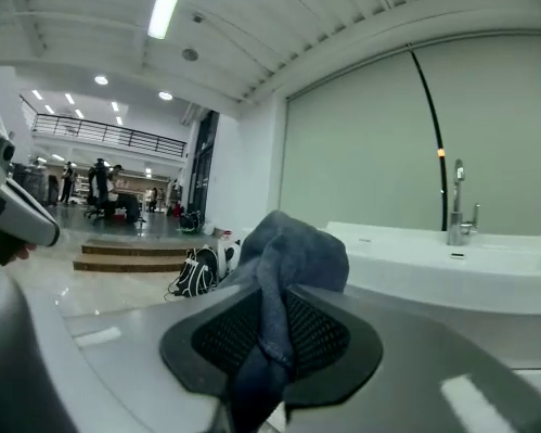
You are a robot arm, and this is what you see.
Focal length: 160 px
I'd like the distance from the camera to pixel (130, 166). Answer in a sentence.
Seen from the camera, pixel (130, 166) lies at a depth of 4.873 m.
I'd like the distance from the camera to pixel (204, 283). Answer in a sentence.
Seen from the camera, pixel (204, 283) lies at a depth of 1.249 m.
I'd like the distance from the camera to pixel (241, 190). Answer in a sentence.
Seen from the camera, pixel (241, 190) lies at a depth of 2.541 m.
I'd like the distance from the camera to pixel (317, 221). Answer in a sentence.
Seen from the camera, pixel (317, 221) lies at a depth of 1.655 m.
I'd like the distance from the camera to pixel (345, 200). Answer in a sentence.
Seen from the camera, pixel (345, 200) lies at a depth of 1.420 m.
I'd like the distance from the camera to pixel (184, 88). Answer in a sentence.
Seen from the camera, pixel (184, 88) lies at a depth of 2.016 m.
